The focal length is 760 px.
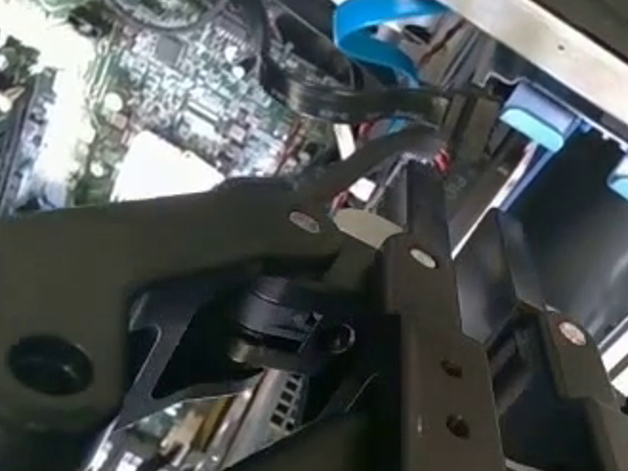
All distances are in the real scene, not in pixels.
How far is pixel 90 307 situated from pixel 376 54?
0.146 metres

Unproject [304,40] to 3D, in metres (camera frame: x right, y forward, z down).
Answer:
(-0.003, 0.327, -0.083)

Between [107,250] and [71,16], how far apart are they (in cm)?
28.5

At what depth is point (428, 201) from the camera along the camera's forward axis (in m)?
0.143

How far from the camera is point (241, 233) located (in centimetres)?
10.4

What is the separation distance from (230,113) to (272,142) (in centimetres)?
2.2

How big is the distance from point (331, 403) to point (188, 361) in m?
0.020

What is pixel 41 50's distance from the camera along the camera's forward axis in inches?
14.24

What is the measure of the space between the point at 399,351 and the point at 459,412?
0.011 m

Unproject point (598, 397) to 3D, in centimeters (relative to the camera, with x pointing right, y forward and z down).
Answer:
(4.1, 10.6, 2.4)

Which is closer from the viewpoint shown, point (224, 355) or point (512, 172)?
point (224, 355)

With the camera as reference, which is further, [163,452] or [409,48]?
[163,452]

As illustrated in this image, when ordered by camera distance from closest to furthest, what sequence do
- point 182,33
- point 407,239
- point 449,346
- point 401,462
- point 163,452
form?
point 401,462, point 449,346, point 407,239, point 182,33, point 163,452

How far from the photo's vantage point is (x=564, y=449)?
0.317 ft

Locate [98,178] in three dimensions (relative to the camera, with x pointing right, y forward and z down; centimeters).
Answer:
(-10.4, 39.1, -2.8)

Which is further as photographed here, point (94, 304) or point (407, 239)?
point (407, 239)

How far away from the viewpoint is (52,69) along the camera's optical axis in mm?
365

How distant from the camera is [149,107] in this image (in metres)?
0.361

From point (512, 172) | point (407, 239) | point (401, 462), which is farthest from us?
point (512, 172)

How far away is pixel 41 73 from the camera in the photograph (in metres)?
0.368

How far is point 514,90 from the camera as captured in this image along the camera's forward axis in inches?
6.89

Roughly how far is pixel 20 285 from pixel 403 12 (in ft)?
0.368

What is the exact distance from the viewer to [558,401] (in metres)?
0.103
